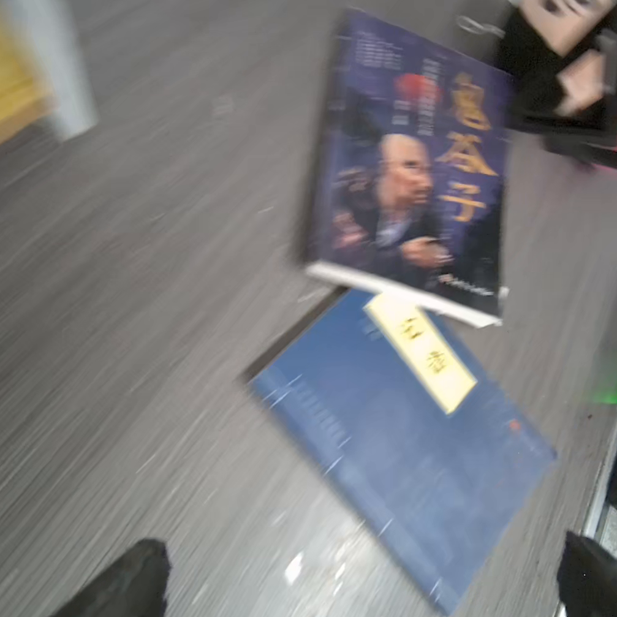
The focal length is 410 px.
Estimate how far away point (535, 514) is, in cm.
31.0
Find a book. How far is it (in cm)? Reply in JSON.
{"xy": [380, 393], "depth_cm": 26.5}
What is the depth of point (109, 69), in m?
0.245
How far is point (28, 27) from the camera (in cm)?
16.6
